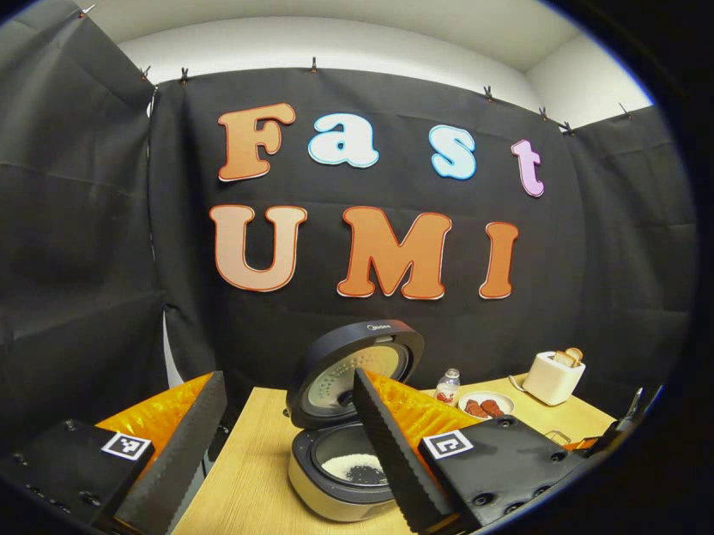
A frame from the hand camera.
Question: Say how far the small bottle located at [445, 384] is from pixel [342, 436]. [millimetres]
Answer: 373 millimetres

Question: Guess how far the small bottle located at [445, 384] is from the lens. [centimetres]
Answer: 67.6 centimetres

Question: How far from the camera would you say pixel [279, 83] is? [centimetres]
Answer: 78.3 centimetres

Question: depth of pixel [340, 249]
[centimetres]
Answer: 85.7 centimetres

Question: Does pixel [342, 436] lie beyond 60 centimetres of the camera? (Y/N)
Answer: N

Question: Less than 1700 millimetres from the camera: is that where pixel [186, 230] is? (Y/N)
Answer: Y

